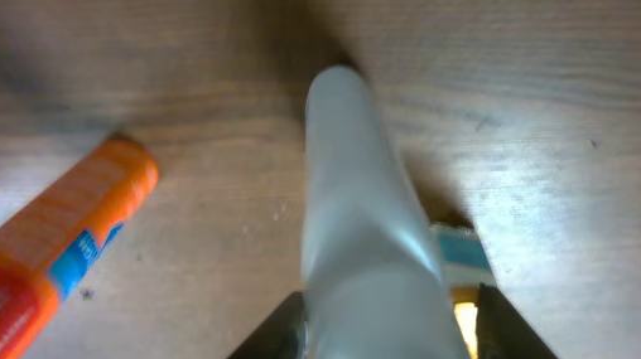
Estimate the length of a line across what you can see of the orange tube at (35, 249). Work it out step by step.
Real span ≈ 2.7 cm
Endpoints: (4, 224), (77, 282)
Span in the image = √((77 − 4)² + (282 − 224)²) = 93 px
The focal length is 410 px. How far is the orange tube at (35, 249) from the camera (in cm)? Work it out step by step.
Depth = focal length × real span / span in the image = 410 × 2.7 / 93 = 11.9 cm
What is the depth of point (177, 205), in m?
0.19
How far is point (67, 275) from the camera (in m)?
0.12
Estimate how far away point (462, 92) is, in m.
0.17
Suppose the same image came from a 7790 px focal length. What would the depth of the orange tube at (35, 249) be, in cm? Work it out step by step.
Depth = focal length × real span / span in the image = 7790 × 2.7 / 93 = 226.2 cm
